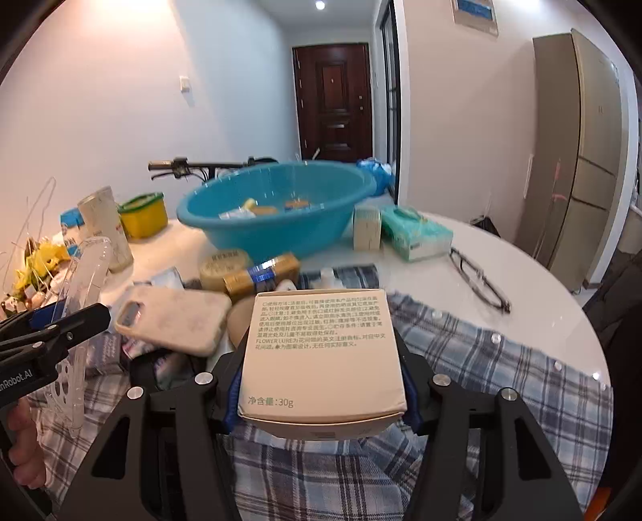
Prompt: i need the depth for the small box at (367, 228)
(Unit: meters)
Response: I'd estimate 0.36 meters.

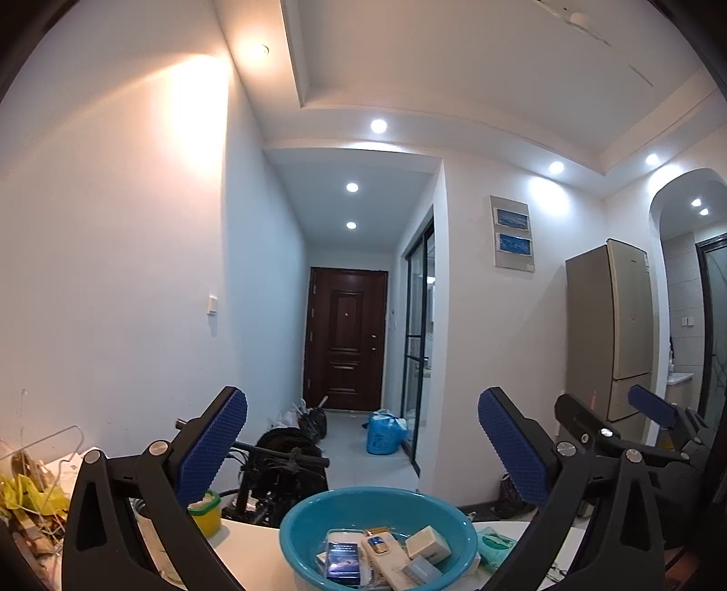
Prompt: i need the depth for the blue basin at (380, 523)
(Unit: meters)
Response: I'd estimate 0.47 meters.

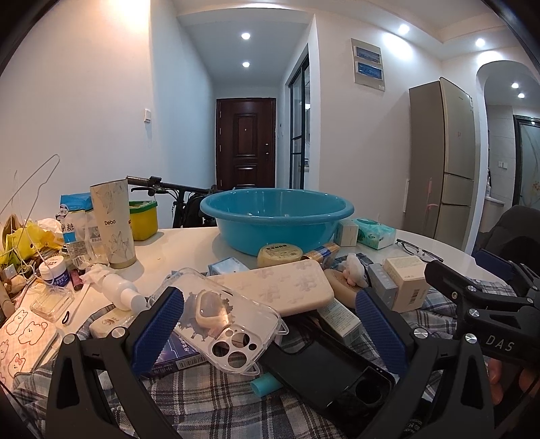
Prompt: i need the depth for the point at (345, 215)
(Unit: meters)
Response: I'd estimate 0.36 meters.

